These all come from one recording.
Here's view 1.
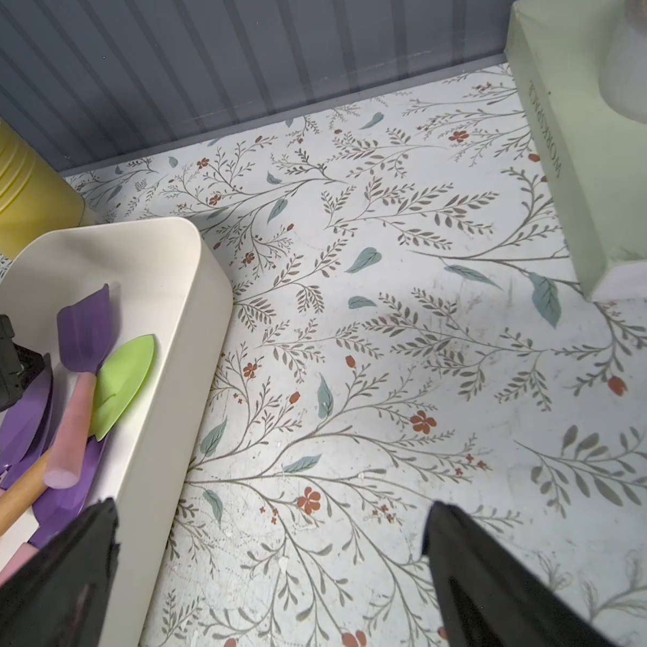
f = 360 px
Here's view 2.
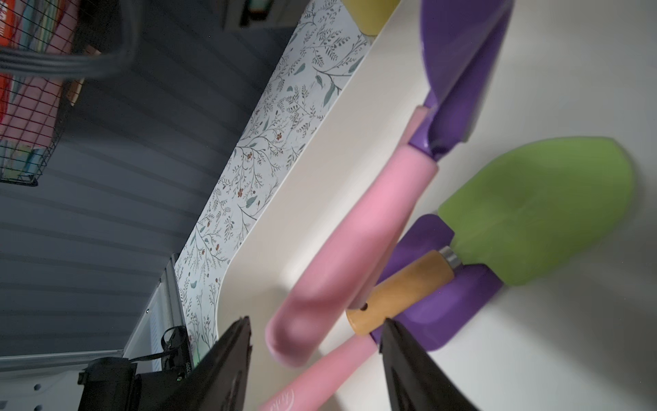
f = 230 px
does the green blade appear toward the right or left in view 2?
right
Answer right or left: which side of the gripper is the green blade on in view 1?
left
